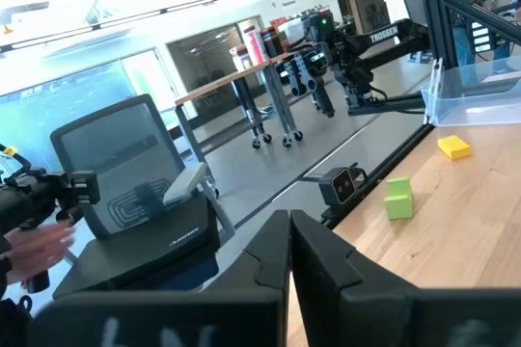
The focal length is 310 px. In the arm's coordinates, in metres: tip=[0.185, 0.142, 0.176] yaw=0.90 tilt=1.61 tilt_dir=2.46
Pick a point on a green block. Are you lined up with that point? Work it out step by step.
Green block: pixel (397, 202)
Spot straight below the gripper: below the image
Gap right in the image ≈ 0.117 m
Gap up in the image ≈ 0.282 m
Image right, in the arm's axes = (cos(yaw), sin(yaw)) = (cos(0.90), sin(0.90)) = (0.622, 0.783)
Image up, in the arm's axes = (-sin(yaw), cos(yaw)) = (-0.783, 0.622)
Move = gap right * image right + gap up * image up = 0.117 * (0.622, 0.783) + 0.282 * (-0.783, 0.622) = (-0.148, 0.267) m
Goal = tip + move = (0.185, 0.142) + (-0.148, 0.267) = (0.037, 0.409) m
Length of the move = sqrt((-0.148)^2 + 0.267^2) = 0.305 m
Lined up (within 0.02 m)? 0.305 >= 0.02, so no
